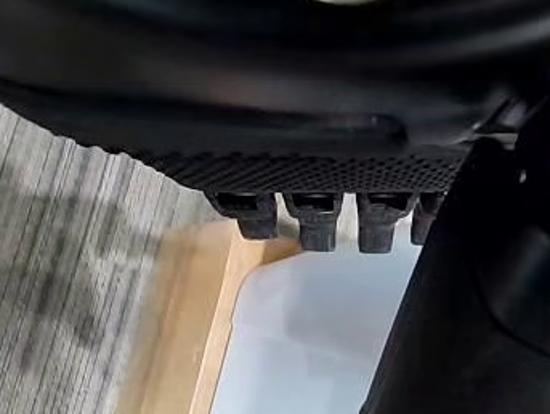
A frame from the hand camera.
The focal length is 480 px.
the spot at column 101, row 132 camera distance - 6.7 cm.
the spot at column 129, row 4 camera distance - 5.2 cm.
the spot at column 507, row 387 camera distance - 6.0 cm.
the spot at column 295, row 129 camera distance - 6.4 cm.
